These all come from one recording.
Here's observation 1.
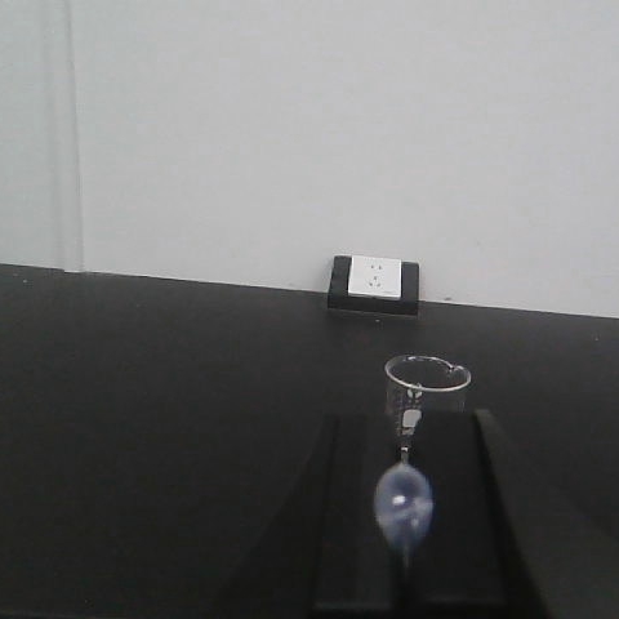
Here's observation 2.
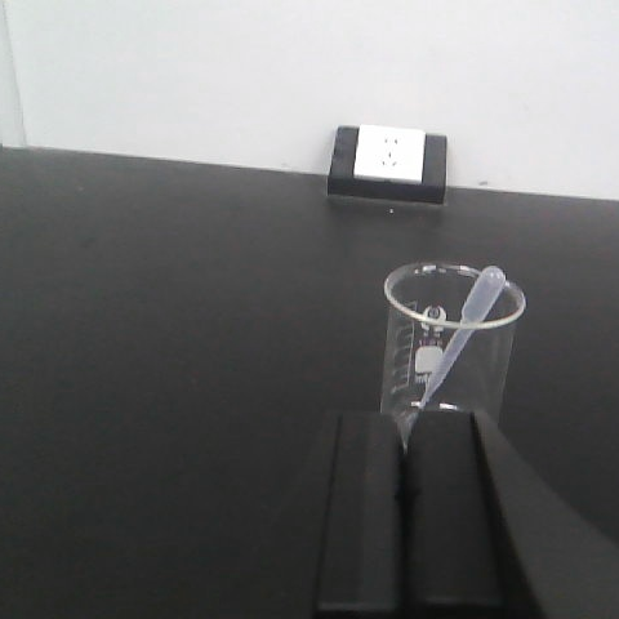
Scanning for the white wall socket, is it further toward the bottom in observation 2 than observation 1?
no
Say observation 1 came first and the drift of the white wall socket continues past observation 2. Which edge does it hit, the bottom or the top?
the top
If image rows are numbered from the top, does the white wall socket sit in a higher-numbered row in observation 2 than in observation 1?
no
